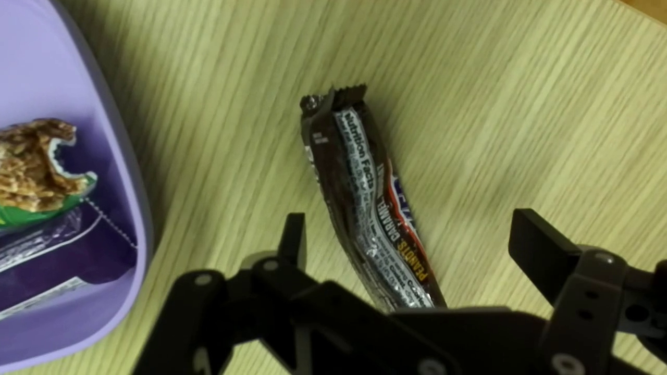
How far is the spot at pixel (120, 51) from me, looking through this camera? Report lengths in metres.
0.170 m

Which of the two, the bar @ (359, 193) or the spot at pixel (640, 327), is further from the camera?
the bar @ (359, 193)

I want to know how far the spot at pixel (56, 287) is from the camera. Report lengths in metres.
0.165 m

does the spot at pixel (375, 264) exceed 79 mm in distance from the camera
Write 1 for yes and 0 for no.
1

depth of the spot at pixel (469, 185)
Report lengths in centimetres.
18.4 cm

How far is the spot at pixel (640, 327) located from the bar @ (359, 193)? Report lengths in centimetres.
9.9 cm

